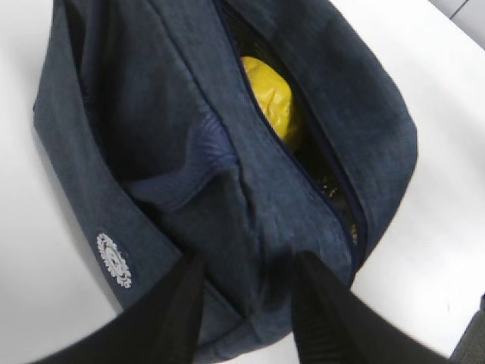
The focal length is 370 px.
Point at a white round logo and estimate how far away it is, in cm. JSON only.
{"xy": [114, 260], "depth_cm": 20.1}
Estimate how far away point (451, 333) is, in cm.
33.9
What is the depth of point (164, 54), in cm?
13.9
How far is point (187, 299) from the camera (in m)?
0.09
